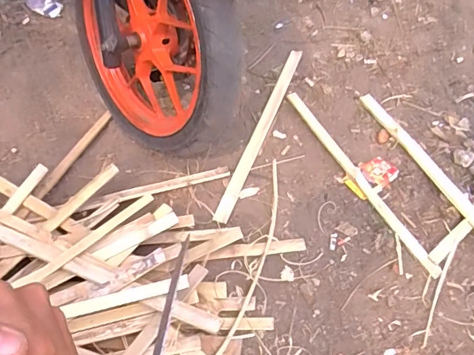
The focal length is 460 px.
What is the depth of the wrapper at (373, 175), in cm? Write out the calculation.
Endpoints: (352, 192), (388, 161)
Real size ≈ 9.9 cm
Apparent size = sqrt((388 - 352)^2 + (192 - 161)^2) = 48 px
Depth = focal length * real size / apparent size = 460 * 9.9 / 48 = 94.9 cm
